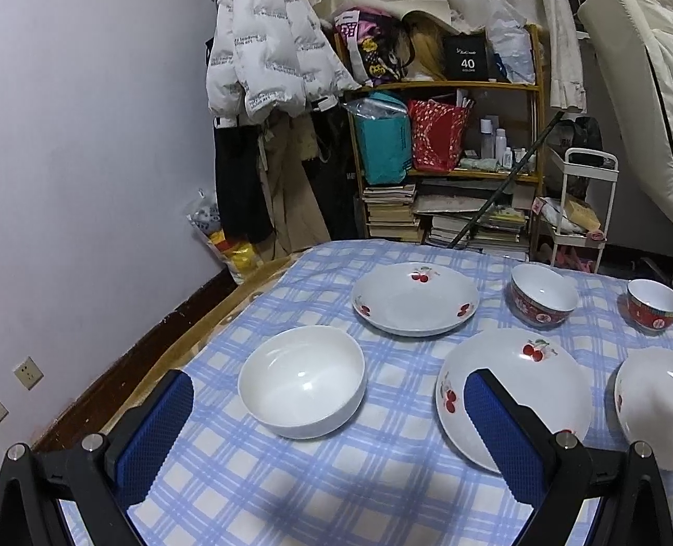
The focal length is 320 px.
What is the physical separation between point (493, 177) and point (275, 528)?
1.13m

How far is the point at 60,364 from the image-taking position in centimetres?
75.5

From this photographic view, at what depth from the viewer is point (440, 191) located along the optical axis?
1166mm

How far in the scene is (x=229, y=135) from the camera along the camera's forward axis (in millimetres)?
996

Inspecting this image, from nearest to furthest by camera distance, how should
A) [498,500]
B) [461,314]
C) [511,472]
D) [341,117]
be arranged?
[511,472]
[498,500]
[461,314]
[341,117]

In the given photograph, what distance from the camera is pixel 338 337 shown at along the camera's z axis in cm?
35.7

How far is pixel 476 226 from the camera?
115.9cm

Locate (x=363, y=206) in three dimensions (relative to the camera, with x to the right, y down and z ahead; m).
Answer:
(0.107, -0.260, 1.234)

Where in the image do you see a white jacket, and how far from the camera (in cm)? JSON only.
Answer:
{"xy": [266, 61], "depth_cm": 71.9}

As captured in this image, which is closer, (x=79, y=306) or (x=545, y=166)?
(x=79, y=306)

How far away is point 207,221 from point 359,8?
37.77 inches

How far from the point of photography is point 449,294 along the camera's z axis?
1.595 ft

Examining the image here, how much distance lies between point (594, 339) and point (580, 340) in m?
0.03

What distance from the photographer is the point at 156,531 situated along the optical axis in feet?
0.68

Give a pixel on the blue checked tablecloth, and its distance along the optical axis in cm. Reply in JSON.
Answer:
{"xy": [334, 524], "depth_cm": 22.7}

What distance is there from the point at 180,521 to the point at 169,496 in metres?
0.03

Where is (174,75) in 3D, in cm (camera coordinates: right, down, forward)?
(-63.4, -78.8, 97.6)

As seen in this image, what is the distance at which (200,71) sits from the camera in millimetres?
1072

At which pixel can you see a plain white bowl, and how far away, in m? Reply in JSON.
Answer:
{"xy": [302, 395], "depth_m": 0.359}
